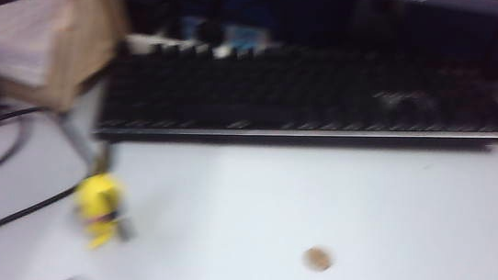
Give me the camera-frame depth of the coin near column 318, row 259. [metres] roughly 0.316 m
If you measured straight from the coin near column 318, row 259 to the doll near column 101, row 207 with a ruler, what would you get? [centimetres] roughly 16.1 cm
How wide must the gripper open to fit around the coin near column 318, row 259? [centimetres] roughly 2.3 cm
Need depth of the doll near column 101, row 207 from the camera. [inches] roughly 10.8 in
